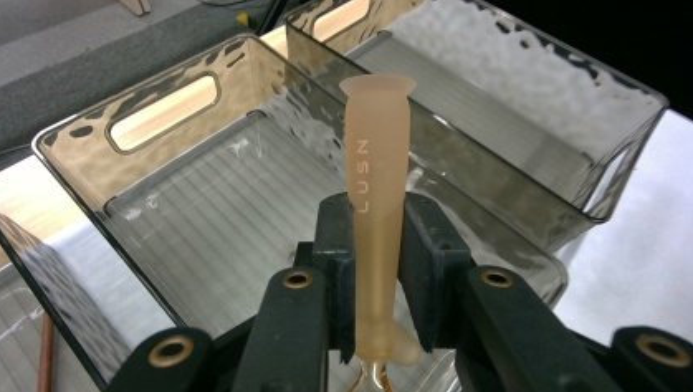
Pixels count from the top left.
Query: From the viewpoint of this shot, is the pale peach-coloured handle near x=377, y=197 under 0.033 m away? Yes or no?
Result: No
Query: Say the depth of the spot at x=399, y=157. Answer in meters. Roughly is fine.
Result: 0.08 m
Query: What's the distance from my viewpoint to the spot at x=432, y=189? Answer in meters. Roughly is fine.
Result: 0.22 m
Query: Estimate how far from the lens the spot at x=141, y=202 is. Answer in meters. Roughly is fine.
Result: 0.26 m
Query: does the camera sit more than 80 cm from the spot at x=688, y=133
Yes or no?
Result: No
